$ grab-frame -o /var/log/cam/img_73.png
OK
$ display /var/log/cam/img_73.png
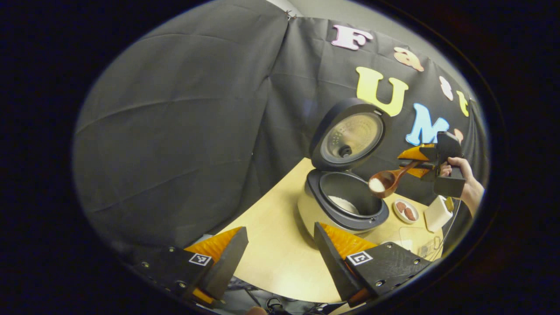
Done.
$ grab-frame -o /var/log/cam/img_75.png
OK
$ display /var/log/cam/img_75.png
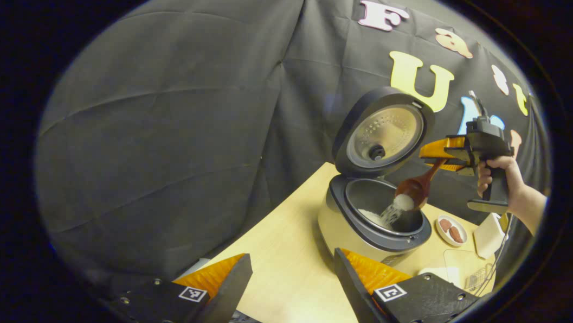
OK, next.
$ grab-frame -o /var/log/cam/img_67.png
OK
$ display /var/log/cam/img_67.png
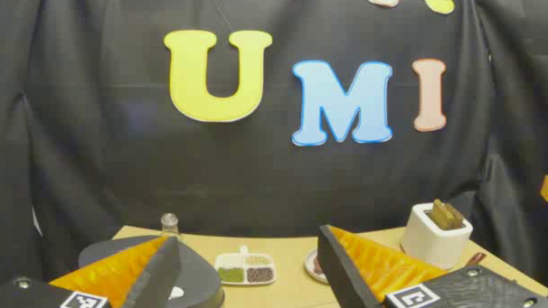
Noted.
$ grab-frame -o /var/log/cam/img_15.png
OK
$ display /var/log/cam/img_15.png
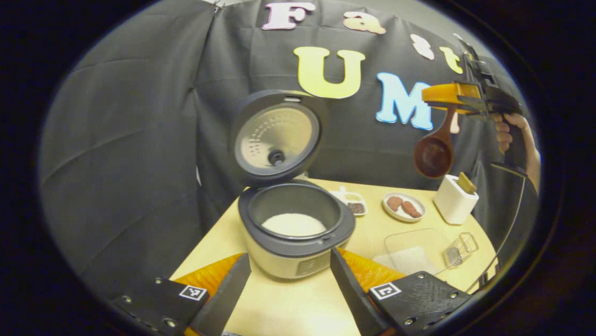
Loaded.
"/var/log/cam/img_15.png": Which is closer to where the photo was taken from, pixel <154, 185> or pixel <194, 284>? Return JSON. {"value": "pixel <194, 284>"}
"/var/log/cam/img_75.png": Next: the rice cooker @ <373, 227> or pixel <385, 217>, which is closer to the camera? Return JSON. {"value": "rice cooker @ <373, 227>"}
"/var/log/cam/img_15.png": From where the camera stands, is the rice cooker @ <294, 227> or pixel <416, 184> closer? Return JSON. {"value": "rice cooker @ <294, 227>"}
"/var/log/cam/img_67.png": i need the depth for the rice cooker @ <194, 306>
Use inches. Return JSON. {"value_in": 16.7}
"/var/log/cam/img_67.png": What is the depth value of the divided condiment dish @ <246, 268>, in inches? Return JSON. {"value_in": 30.3}
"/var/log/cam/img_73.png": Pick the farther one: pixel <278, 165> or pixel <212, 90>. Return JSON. {"value": "pixel <278, 165>"}
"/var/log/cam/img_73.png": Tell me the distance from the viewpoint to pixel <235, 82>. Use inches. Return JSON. {"value_in": 23.5}
